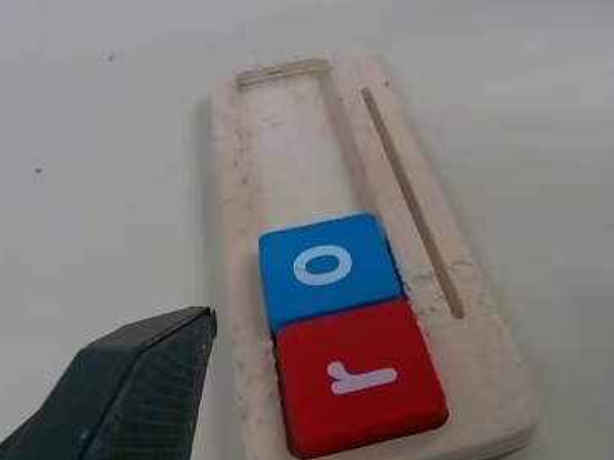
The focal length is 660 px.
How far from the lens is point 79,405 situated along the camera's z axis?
0.225ft

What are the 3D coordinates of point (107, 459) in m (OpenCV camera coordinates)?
(-0.020, 0.023, 0.066)

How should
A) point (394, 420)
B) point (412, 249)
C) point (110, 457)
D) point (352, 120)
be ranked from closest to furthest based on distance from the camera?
point (110, 457) → point (394, 420) → point (412, 249) → point (352, 120)

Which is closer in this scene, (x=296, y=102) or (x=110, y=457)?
(x=110, y=457)

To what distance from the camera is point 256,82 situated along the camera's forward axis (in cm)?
26.9

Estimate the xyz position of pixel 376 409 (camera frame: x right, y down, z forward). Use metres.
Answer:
(0.014, 0.036, 0.129)

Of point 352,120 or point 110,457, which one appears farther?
point 352,120

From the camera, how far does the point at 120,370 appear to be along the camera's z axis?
74mm

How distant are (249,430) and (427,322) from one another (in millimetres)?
49

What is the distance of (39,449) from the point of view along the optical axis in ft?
0.21

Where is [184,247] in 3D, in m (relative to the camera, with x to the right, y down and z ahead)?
(-0.037, 0.006, 0.206)

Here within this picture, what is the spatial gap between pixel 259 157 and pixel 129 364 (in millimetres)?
158

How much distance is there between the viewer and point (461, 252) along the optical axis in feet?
0.56

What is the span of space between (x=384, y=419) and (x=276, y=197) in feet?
0.32

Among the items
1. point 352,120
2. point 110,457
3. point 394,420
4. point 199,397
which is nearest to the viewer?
point 110,457

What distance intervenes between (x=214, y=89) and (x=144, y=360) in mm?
204

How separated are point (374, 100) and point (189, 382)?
0.16m

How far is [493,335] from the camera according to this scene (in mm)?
148

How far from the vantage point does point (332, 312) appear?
151 millimetres

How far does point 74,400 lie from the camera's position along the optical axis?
2.74 inches

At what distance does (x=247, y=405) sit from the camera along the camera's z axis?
144 mm

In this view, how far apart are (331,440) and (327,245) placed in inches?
2.18

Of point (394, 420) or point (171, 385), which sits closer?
point (171, 385)
